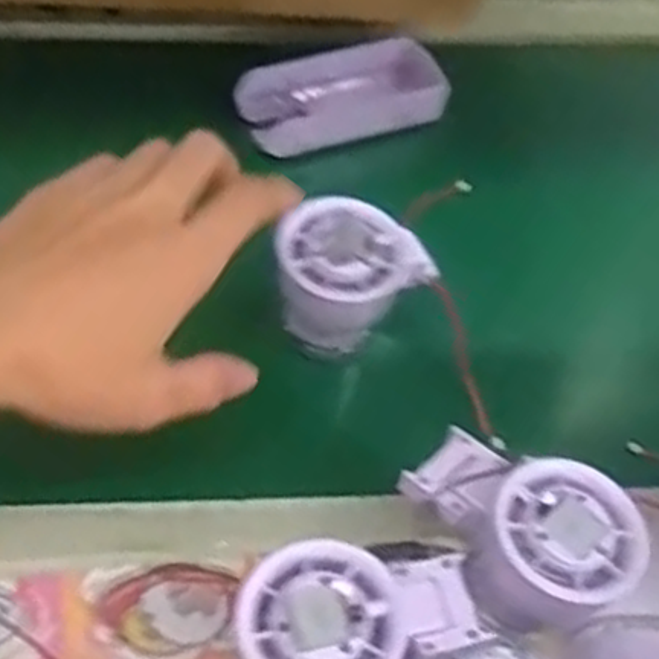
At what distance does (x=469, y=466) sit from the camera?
42.0 cm

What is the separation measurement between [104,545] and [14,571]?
0.037m

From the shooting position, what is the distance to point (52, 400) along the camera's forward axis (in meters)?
0.344

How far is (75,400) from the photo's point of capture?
0.349 metres

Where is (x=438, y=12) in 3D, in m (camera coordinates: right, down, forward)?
(0.058, -0.170, 0.593)

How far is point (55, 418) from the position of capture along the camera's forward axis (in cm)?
34.8

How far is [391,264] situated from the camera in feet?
1.582

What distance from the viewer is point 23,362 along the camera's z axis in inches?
13.29

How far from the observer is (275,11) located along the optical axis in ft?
1.912

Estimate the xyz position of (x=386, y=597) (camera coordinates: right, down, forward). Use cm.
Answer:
(2.0, 9.5, 36.7)

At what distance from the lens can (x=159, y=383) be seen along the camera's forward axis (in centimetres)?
36.7

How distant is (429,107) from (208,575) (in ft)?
0.992

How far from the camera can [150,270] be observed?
370mm

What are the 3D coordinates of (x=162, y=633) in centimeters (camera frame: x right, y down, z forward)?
(-6.6, 11.9, 40.1)

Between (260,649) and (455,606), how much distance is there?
77 millimetres
